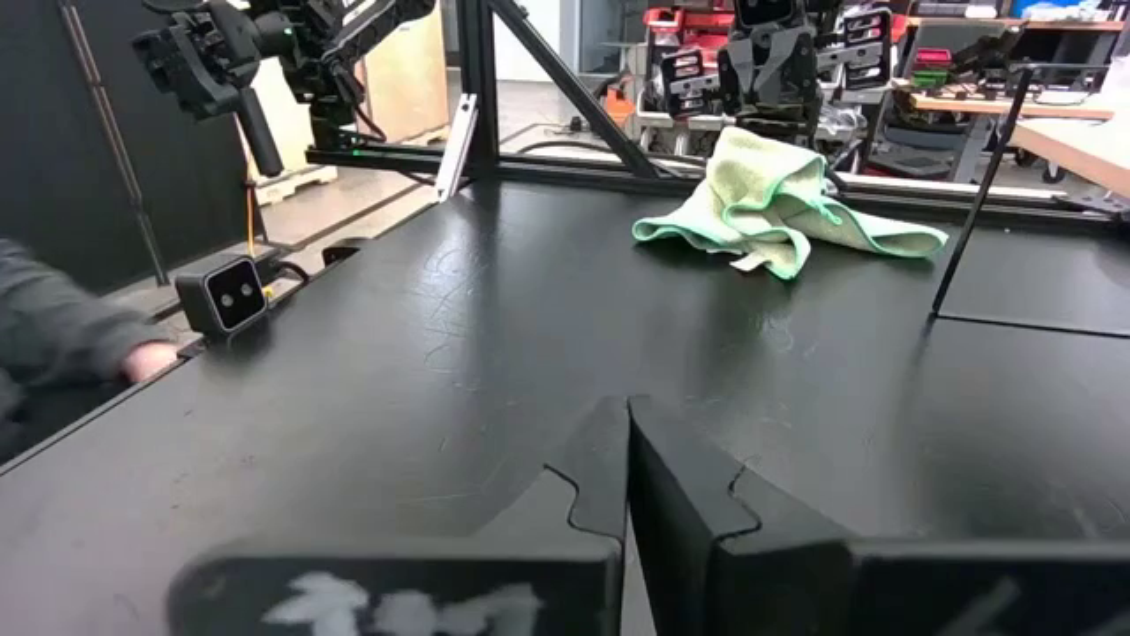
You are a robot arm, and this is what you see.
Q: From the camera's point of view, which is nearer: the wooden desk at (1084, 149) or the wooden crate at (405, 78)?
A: It looks like the wooden desk is nearer.
